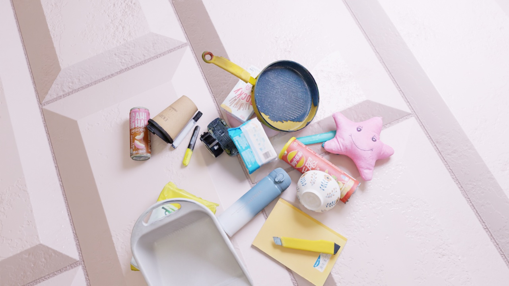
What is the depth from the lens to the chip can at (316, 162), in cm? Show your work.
Opposite edges: (284, 145), (353, 193)
True size across the line of sight ≈ 22.3 cm
Apparent size = √((353 - 284)² + (193 - 145)²) = 84 px
Focal length ≈ 360 px
Distance = focal length · true size / apparent size = 360 · 22.3 / 84 = 95.6 cm
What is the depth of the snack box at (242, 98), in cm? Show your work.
Opposite edges: (260, 70), (229, 114)
True size across the line of sight ≈ 15.1 cm
Apparent size = √((260 - 229)² + (114 - 70)²) = 54 px
Distance = focal length · true size / apparent size = 360 · 15.1 / 54 = 100.7 cm
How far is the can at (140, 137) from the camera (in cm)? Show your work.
Opposite edges: (139, 107), (140, 161)
True size across the line of sight ≈ 15.5 cm
Apparent size = √((140 - 139)² + (161 - 107)²) = 54 px
Distance = focal length · true size / apparent size = 360 · 15.5 / 54 = 103.3 cm
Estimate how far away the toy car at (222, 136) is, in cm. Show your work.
Opposite edges: (211, 121), (238, 153)
True size across the line of sight ≈ 11.9 cm
Apparent size = √((238 - 211)² + (153 - 121)²) = 42 px
Distance = focal length · true size / apparent size = 360 · 11.9 / 42 = 102.0 cm
